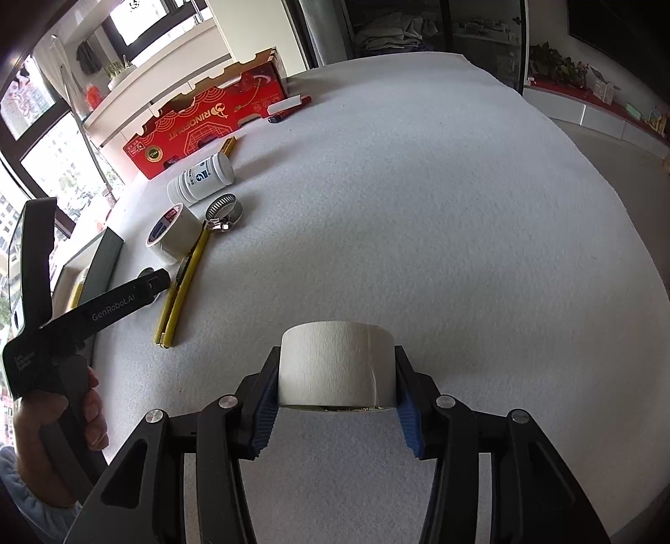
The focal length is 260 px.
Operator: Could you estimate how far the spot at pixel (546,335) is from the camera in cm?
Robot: 10.8 cm.
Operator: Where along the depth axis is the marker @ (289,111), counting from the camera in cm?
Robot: 29.9 cm.
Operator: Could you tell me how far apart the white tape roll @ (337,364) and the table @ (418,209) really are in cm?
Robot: 13.0 cm.
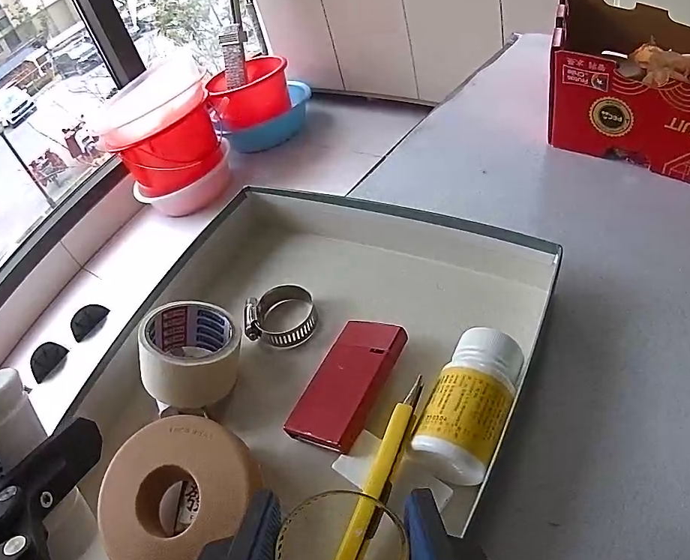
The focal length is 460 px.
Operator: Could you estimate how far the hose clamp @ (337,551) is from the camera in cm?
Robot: 15.9 cm.
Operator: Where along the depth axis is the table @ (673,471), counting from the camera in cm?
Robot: 16.2 cm.
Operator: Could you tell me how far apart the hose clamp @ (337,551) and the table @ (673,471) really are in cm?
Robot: 16.0 cm.
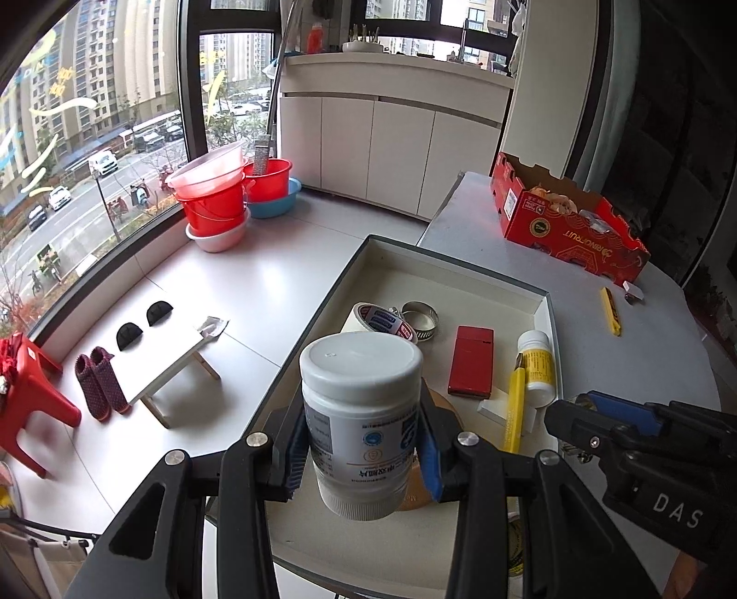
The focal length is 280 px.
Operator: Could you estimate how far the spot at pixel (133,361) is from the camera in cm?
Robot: 55.7 cm.
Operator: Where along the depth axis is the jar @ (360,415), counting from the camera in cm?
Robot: 7.3 cm.
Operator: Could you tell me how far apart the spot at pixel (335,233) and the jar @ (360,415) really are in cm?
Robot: 129.8 cm.
